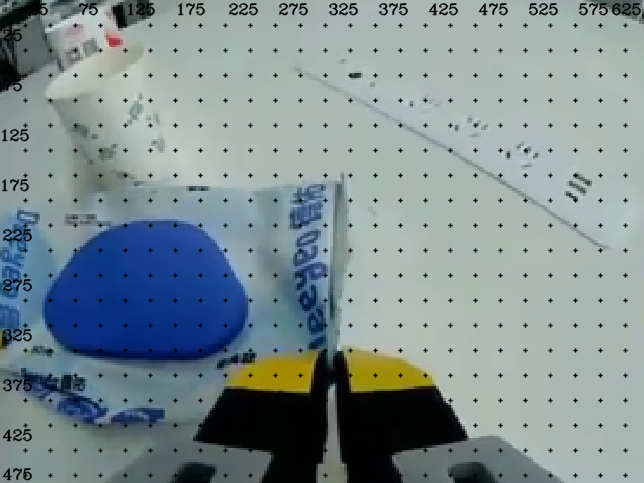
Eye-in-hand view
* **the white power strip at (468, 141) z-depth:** 242 millimetres
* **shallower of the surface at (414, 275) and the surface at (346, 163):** the surface at (414, 275)
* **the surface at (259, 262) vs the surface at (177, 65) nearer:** the surface at (259, 262)
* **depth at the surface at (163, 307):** 162 millimetres
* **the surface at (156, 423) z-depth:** 136 millimetres
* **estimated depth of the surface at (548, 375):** 138 millimetres
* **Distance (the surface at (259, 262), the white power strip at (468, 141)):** 166 millimetres
